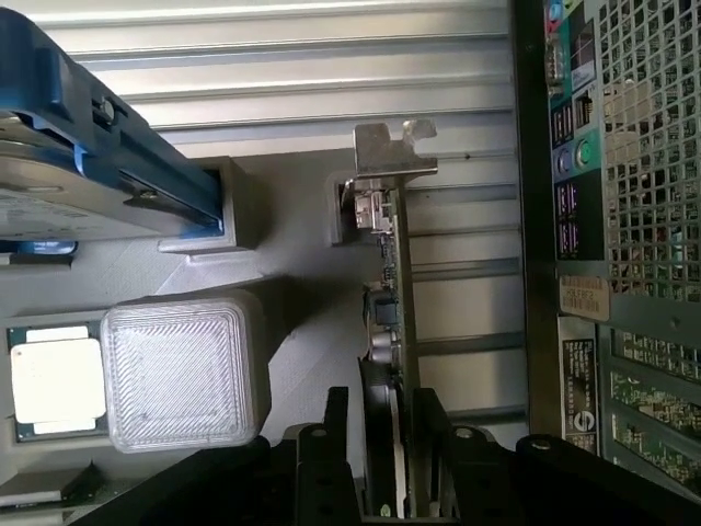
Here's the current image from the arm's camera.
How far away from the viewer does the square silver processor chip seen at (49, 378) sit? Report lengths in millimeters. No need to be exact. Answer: 197 mm.
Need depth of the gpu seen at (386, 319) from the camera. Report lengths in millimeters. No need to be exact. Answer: 147 mm.
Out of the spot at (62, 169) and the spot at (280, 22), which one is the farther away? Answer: The spot at (280, 22).
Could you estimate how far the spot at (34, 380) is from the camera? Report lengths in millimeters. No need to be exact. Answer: 197 mm.
